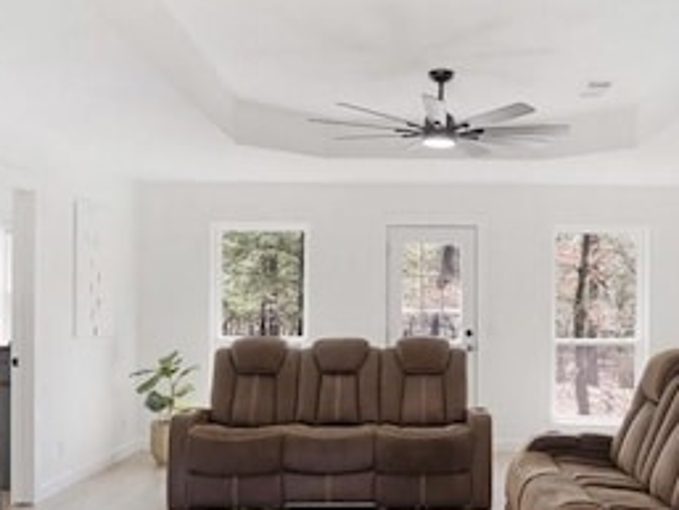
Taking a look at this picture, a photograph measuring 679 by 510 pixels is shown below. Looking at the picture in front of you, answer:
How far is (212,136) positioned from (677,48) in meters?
3.00

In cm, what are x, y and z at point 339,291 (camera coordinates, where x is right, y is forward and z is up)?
(2, 797, -36)

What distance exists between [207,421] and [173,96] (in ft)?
6.87

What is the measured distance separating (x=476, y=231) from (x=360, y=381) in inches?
103

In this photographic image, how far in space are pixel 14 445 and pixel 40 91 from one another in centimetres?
239

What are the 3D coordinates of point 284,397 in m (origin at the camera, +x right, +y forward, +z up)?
(-0.36, 5.80, -0.97)

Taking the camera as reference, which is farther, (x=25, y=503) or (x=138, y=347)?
(x=138, y=347)

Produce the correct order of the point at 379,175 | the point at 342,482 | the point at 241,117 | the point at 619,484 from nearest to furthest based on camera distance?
the point at 619,484
the point at 342,482
the point at 241,117
the point at 379,175

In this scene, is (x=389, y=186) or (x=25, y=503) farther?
(x=389, y=186)

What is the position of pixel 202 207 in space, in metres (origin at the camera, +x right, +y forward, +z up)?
(-1.23, 8.11, 0.41)

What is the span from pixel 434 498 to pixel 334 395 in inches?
39.7

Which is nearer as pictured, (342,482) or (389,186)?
(342,482)

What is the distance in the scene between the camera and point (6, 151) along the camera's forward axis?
5.52 meters

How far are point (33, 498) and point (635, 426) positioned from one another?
3.87 m

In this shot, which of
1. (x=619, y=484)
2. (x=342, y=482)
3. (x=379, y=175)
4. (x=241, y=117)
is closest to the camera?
(x=619, y=484)

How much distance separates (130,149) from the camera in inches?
252

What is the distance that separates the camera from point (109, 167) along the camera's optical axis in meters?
7.16

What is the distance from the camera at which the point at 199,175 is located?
302 inches

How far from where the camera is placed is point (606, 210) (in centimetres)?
785

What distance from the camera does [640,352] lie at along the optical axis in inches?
305

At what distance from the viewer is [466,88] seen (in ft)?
18.8

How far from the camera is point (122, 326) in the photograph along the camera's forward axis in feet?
25.0

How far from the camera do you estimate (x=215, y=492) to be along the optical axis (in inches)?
211
